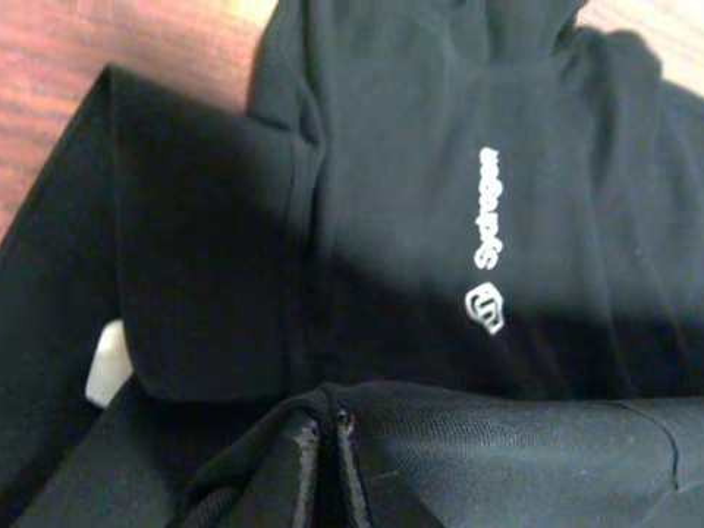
- Packing a shelf left to right in the order shown in the photo, does the logo go in after or before the white tag at pixel (x=107, y=361)?
= after
- In the camera view, does sliding the logo away from the white tag at pixel (x=107, y=361) mean moving it right or left?
= right
- Using a depth slice that isolates whichever of the white tag at pixel (x=107, y=361) and the logo is nearer, would the slice exclude the logo?
= yes
